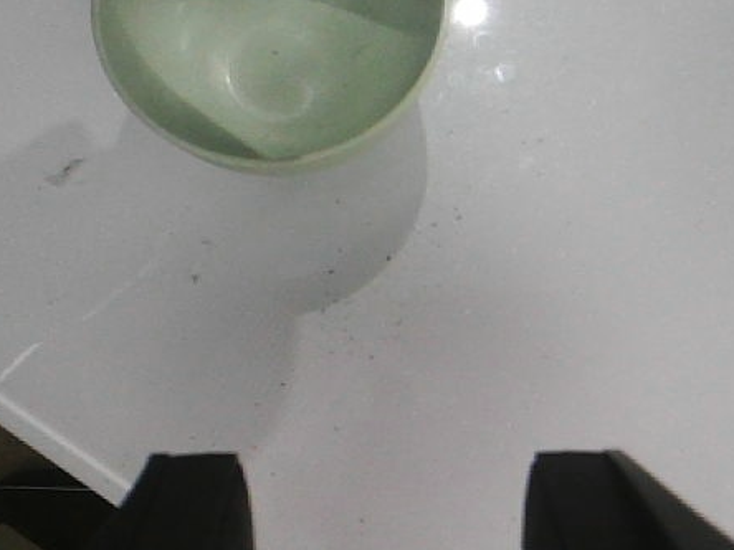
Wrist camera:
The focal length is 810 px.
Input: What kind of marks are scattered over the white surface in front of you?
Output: small dark specks
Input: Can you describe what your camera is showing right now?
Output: A pale green bowl sits on a speckled white surface, with two dark gripper fingers visible at the bottom of the view.
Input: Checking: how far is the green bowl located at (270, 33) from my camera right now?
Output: 0.356 m
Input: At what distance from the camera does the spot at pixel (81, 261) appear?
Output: 0.350 m
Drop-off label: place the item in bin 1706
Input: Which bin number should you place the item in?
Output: The item should go in bin 1706.
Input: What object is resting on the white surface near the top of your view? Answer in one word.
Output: Bowl
